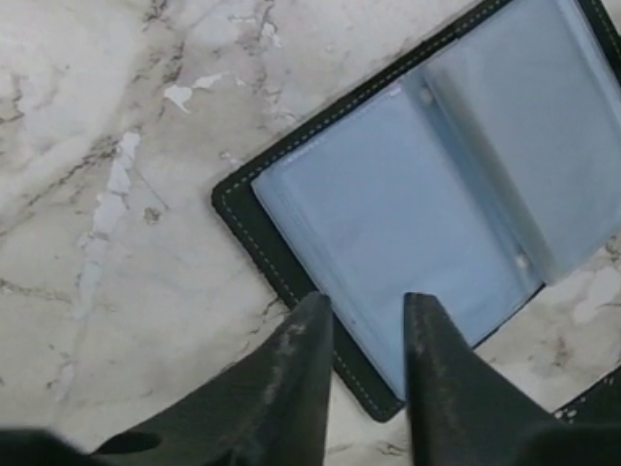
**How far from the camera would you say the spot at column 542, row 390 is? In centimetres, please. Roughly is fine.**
27 cm

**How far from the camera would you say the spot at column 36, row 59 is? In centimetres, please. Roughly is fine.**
21 cm

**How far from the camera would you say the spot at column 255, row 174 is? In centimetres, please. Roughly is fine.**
23 cm

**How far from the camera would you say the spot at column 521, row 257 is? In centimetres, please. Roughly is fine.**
25 cm

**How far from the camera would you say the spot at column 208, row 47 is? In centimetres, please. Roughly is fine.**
22 cm

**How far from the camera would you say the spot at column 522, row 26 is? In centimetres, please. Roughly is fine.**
24 cm

